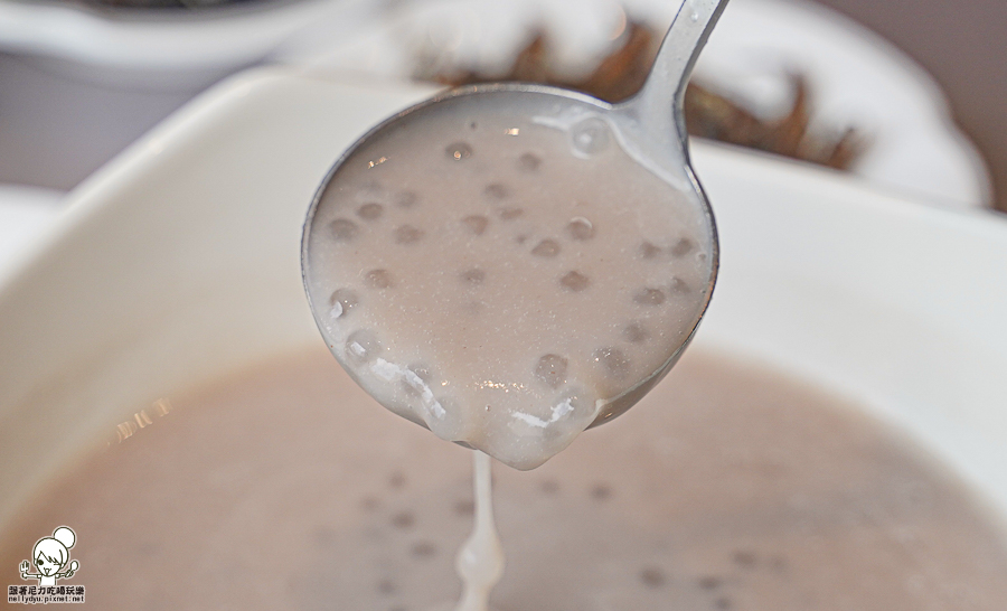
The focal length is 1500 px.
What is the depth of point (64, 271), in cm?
32.0
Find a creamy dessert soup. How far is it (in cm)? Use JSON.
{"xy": [507, 272], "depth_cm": 27.5}
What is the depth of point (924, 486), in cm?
34.0
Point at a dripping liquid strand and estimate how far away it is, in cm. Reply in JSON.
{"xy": [480, 544], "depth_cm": 29.7}
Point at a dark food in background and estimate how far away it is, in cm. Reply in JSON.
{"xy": [696, 99], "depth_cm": 43.6}
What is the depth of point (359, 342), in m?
0.265
